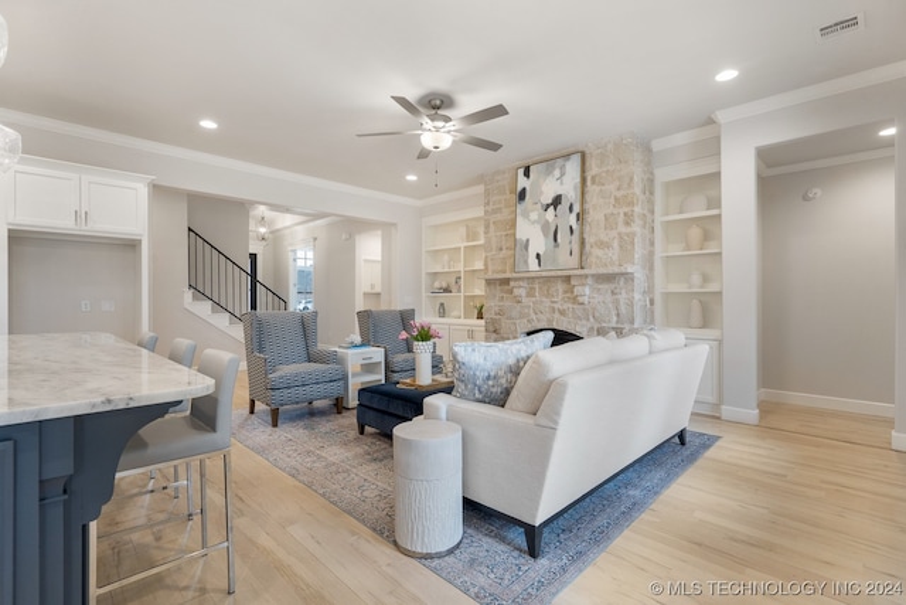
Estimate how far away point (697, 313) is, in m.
4.516
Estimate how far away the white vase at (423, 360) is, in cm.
349.2
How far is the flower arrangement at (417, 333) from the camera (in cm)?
361.3
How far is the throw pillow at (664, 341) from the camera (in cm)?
295.4
